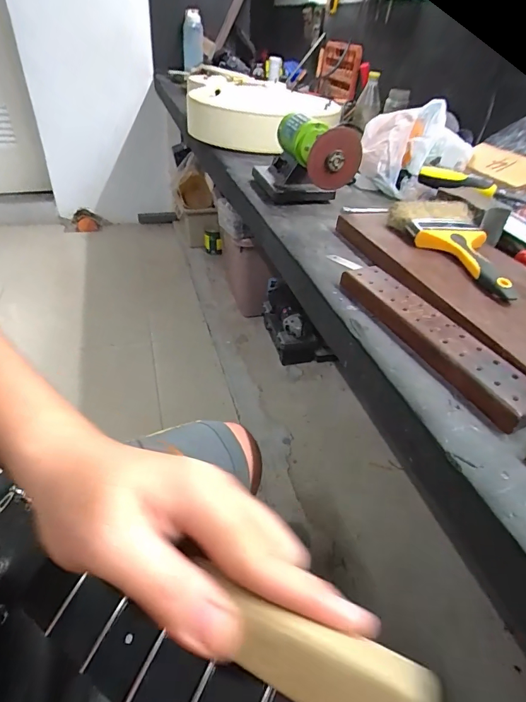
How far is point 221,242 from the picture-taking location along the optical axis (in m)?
1.998

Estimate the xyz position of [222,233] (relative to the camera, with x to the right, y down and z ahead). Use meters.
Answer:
(-0.206, -0.591, 1.963)

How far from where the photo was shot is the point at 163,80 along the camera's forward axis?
1798 mm

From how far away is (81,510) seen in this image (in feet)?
0.577

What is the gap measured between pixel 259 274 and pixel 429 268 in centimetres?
113.1

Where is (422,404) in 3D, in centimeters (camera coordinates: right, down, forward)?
(13.8, 4.7, 33.7)

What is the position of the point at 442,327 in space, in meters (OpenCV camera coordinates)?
(0.180, -0.023, 0.390)

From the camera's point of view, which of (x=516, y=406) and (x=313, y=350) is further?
(x=313, y=350)

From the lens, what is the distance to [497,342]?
37.1 centimetres

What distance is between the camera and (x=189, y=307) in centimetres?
180.2

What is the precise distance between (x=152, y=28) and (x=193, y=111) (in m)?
1.742

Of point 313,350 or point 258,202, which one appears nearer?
point 258,202

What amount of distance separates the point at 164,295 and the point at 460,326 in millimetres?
1688

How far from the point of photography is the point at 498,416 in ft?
1.041

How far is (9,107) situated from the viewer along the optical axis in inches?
84.92

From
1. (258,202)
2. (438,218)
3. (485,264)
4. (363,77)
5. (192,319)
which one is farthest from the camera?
(192,319)

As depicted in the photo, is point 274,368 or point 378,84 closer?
point 378,84

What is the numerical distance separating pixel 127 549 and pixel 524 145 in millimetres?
902

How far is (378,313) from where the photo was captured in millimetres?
434

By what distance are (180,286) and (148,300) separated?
0.575ft

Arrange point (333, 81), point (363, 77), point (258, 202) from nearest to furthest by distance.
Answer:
point (258, 202) < point (363, 77) < point (333, 81)

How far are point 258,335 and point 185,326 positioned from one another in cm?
35.2

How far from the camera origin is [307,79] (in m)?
1.340
